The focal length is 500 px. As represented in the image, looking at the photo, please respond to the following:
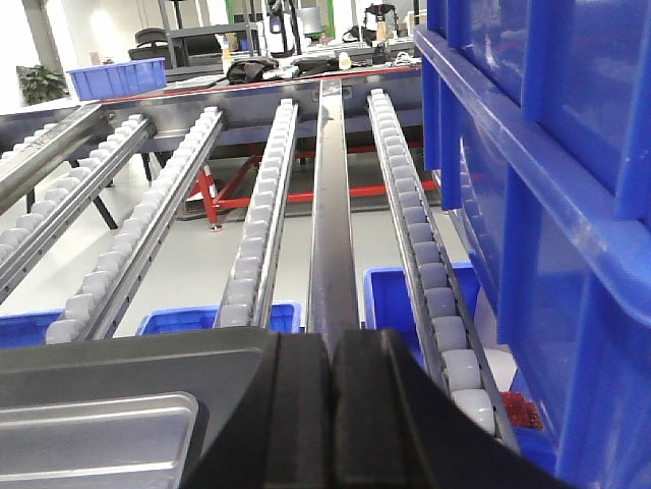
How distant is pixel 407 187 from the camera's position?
1.937 ft

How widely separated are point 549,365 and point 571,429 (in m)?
0.057

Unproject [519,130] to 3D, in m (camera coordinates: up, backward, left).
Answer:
(0.050, -0.262, -0.101)

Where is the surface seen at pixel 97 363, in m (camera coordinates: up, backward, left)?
(-0.102, -0.381, 0.171)

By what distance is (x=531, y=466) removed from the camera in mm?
66

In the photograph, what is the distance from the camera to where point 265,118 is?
37.05 inches

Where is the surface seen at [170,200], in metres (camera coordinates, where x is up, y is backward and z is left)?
(0.037, -0.669, 0.205)

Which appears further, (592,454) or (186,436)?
(186,436)

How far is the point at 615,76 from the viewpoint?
193mm

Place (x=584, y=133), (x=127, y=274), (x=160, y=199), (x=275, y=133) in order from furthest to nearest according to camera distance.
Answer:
(x=275, y=133) → (x=160, y=199) → (x=127, y=274) → (x=584, y=133)

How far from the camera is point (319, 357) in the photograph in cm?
9.9

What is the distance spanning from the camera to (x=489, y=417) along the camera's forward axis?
1.148ft

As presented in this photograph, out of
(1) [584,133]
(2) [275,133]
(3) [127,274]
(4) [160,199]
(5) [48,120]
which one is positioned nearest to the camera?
(1) [584,133]

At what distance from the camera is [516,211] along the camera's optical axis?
302 mm

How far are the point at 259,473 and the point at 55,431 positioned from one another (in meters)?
0.331

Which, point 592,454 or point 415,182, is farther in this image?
point 415,182

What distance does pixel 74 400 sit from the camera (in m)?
0.356

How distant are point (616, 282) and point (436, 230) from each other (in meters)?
0.340

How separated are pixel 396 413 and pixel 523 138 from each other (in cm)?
20.9

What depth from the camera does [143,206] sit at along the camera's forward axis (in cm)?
65.7

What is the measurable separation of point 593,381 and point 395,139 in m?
0.547

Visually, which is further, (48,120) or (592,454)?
(48,120)

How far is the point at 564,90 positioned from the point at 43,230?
1.921ft
